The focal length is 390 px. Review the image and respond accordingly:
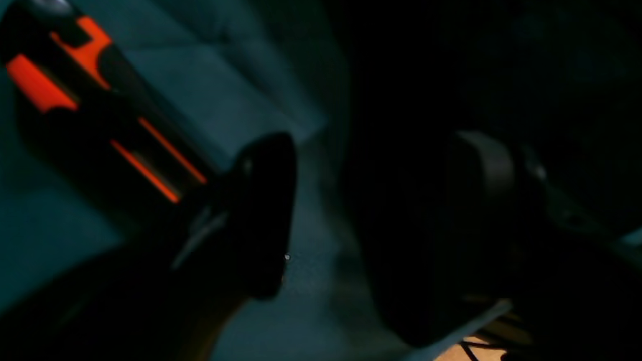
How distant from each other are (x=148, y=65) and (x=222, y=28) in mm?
41

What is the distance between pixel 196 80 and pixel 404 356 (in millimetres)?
184

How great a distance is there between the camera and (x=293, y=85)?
219 millimetres

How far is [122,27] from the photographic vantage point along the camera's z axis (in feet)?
0.686

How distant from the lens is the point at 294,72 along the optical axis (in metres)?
0.220

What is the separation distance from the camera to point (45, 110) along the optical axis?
0.182 metres

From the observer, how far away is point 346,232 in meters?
0.215

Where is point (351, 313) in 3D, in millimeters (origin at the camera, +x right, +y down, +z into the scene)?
(17, 73, 210)

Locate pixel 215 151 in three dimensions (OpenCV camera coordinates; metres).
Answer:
(-0.051, -0.014, 0.208)

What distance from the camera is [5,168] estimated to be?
0.192 meters

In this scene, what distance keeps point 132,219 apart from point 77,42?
79 millimetres

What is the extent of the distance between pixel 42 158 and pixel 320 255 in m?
0.133

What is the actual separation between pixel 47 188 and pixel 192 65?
8.5 centimetres

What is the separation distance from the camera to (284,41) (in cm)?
22.1

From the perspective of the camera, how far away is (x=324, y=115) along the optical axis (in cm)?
22.0

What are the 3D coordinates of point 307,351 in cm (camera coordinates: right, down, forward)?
(-0.6, 8.9, 20.3)

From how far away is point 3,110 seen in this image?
0.640ft

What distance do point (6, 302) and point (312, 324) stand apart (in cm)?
13.2
